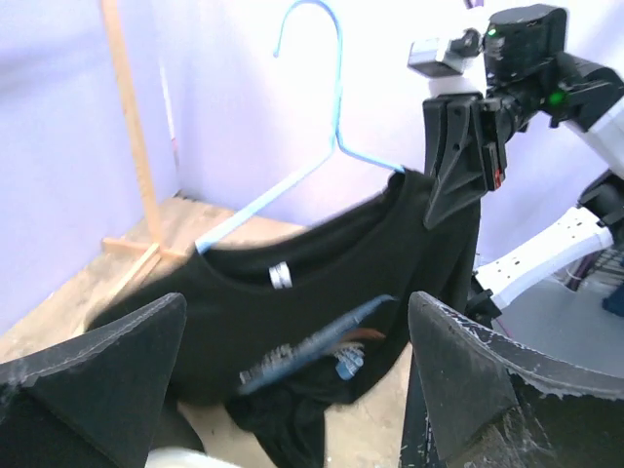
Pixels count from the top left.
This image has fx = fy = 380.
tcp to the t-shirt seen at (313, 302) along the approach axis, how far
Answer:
4.2 inches.
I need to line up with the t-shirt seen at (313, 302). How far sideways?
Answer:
0.2 inches to the right.
